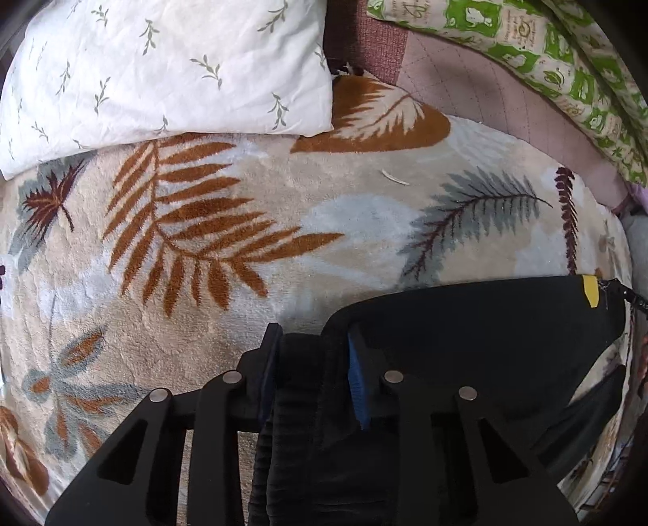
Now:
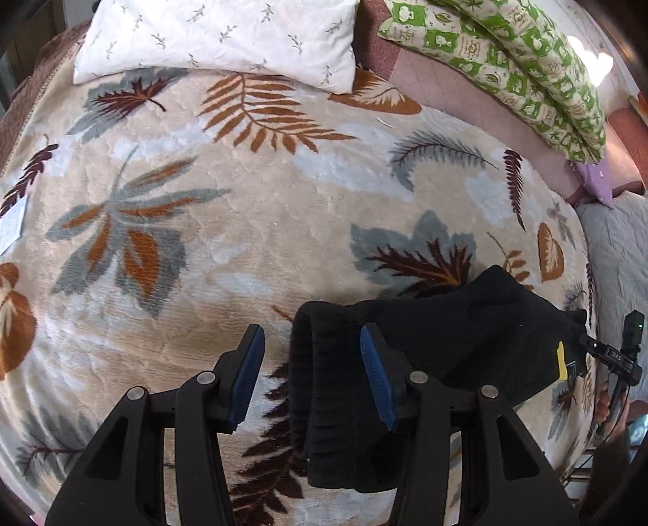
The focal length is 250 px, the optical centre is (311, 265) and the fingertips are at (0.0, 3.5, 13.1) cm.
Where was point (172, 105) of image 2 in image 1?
[80, 217]
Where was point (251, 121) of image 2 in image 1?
[163, 242]
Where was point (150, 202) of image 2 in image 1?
[81, 392]
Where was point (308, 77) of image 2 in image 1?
[245, 124]
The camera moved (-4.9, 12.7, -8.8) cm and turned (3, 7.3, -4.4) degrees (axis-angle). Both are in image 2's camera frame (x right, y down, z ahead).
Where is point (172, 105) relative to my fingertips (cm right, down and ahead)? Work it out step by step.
In image 1: (80, 217)
Lens distortion: too large to triangulate
Depth by eye ≈ 19.8 cm
Right of the camera ≈ -15.1 cm
Down from the camera ≈ -17.4 cm
Offset = (right, down, depth) − fingertips = (-15.1, -17.4, 19.8) − (0.0, 3.5, 13.1) = (-15.1, -20.9, 6.7) cm
Would closing now pinch that exact spot? no
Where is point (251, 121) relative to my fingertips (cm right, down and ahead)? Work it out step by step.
In image 1: (163, 242)
Lens distortion: large, but it mostly cancels out here
Without the rotation = (163, 242) rotated by (-3, -7.3, 4.4) degrees = (119, 240)
Disparity in x = 119 − 251 = -132 px
Pixels from centre = 119 − 311 = -192 px
Depth = (focal length × move right − pixels from centre × move ahead) ÷ disparity = (250 × (-4.9) − (-192) × (-8.8)) ÷ (-132) = (-1225 − 1689.6) ÷ (-132) = -2914.6 ÷ (-132) = 22.1 cm
Right of the camera ≈ -6.2 cm
Down from the camera ≈ -14.9 cm
Offset = (right, down, depth) − fingertips = (-6.2, -14.9, 22.1) − (0.0, 3.5, 13.1) = (-6.2, -18.4, 9.0) cm
Would closing now pinch that exact spot? no
